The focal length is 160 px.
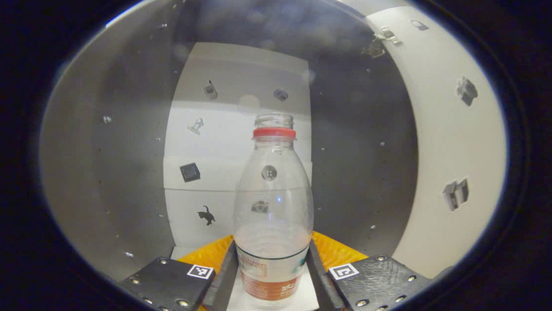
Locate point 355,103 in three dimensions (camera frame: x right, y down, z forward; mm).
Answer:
(163, -120, 274)

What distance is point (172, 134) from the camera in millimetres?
290

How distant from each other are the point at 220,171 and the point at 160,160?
0.14 m

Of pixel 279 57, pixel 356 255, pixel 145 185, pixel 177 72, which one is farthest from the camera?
pixel 279 57

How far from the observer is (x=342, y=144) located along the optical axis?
31.5 centimetres

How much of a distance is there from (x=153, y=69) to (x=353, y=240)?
0.49 m

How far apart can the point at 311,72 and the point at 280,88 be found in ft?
0.44

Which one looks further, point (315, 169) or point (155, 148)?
point (315, 169)

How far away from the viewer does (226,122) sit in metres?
0.34

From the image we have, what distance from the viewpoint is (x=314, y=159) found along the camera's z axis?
411mm

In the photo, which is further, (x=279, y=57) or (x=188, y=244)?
(x=279, y=57)

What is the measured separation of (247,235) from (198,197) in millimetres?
267

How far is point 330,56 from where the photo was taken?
329mm

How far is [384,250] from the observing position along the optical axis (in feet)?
0.56

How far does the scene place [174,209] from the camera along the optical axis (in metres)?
0.28

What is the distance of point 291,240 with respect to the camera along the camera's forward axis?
0.09 m

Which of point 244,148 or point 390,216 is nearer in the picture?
point 390,216

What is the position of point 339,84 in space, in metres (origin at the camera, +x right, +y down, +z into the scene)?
(0.151, -0.190, 0.316)

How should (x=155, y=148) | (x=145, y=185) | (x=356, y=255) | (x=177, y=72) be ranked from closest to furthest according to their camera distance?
(x=356, y=255)
(x=145, y=185)
(x=155, y=148)
(x=177, y=72)

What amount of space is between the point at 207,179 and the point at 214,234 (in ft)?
0.52

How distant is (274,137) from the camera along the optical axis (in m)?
0.10

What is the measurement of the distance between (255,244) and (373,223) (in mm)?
235

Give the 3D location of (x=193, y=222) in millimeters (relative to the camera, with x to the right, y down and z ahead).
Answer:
(-190, 175, 297)
